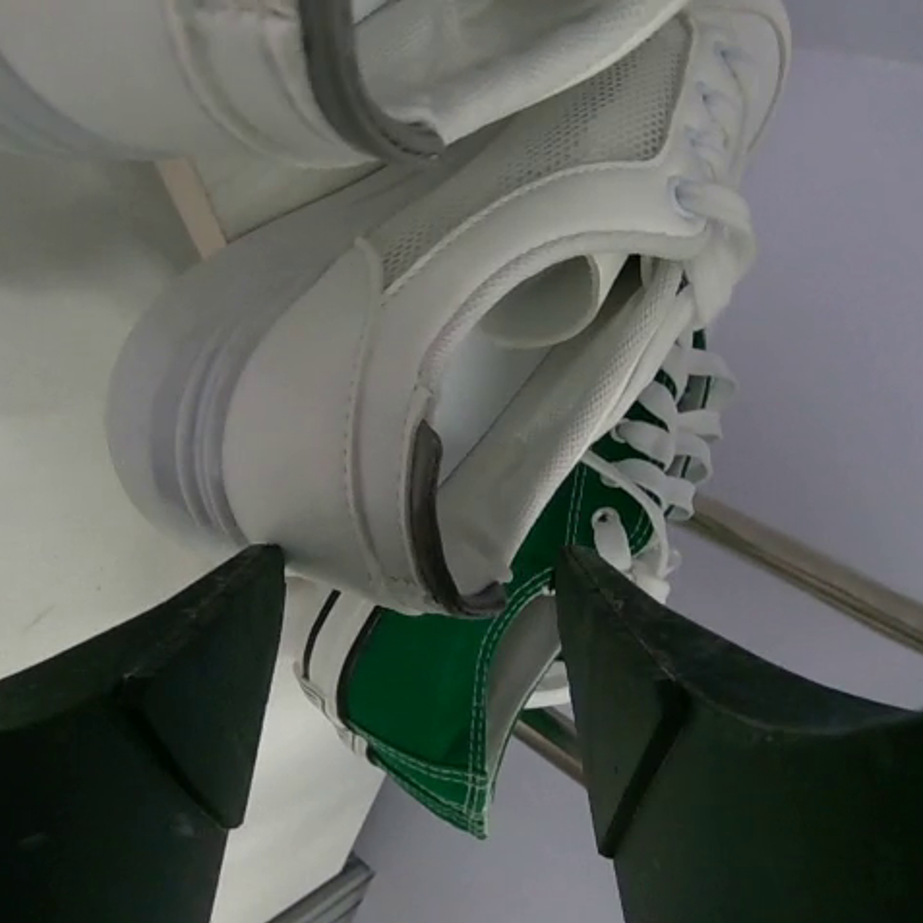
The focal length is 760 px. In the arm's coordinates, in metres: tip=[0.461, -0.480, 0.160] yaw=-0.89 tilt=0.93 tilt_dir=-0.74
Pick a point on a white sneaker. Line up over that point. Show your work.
White sneaker: pixel (298, 82)
Spot straight below the gripper: (418, 557)
Gap right in the picture ~ -0.025 m
Gap up in the picture ~ 0.095 m
Picture right, in the arm's axes = (cos(yaw), sin(yaw)) = (cos(-0.89), sin(-0.89)) = (0.629, -0.777)
Picture up, in the arm's axes = (-sin(yaw), cos(yaw)) = (0.777, 0.629)
Move = gap right * picture right + gap up * picture up = -0.025 * (0.629, -0.777) + 0.095 * (0.777, 0.629) = (0.058, 0.079) m
New position = tip + move = (0.461, -0.480) + (0.058, 0.079) = (0.519, -0.401) m
Length of the move = sqrt(0.058**2 + 0.079**2) = 0.098 m
Already lined up (within 0.02 m)? 0.098 >= 0.02, so no
